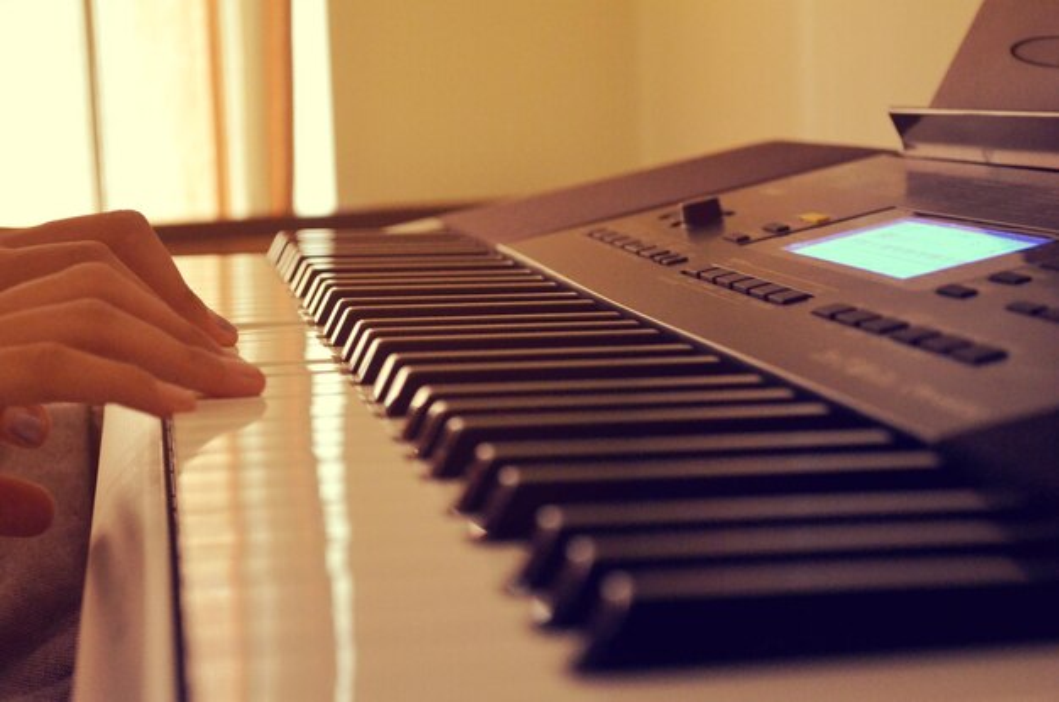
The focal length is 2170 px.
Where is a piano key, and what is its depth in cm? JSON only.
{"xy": [740, 515], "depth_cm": 40.7}
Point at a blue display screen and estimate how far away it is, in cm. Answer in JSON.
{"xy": [912, 247], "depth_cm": 60.7}
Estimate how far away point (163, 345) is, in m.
0.59
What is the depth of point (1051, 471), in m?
0.42
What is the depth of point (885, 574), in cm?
38.6
